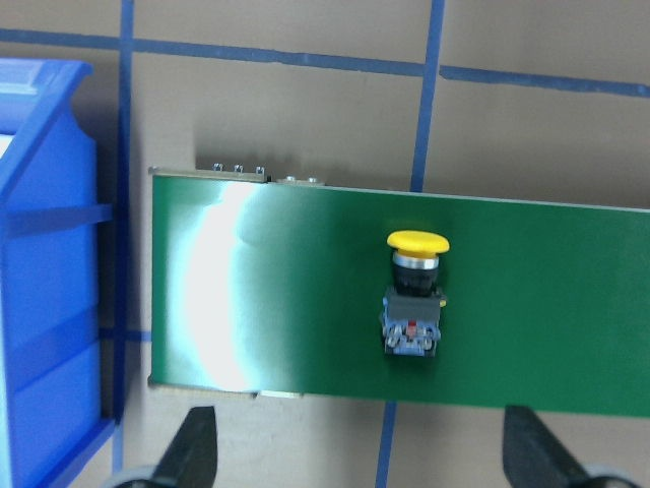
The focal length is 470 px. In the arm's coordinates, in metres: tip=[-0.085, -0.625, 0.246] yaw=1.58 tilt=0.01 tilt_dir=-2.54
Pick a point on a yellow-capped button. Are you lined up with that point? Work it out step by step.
Yellow-capped button: pixel (423, 244)
Where the gripper would land: (349, 302)
Error right in the picture ≈ 0.048 m
Error up in the picture ≈ 0.043 m
Picture right, in the arm's axes = (cos(yaw), sin(yaw)) = (cos(1.58), sin(1.58)) = (-0.009, 1.000)
Picture up, in the arm's axes = (-sin(yaw), cos(yaw)) = (-1.000, -0.009)
Move = error right × picture right + error up × picture up = 0.048 × (-0.009, 1.000) + 0.043 × (-1.000, -0.009) = (-0.043, 0.048) m
Target = tip + move = (-0.085, -0.625) + (-0.043, 0.048) = (-0.128, -0.577) m
Length of the move = √((-0.043)² + 0.048²) = 0.064 m
Lined up (within 0.02 m)? 0.064 ≥ 0.02, so no
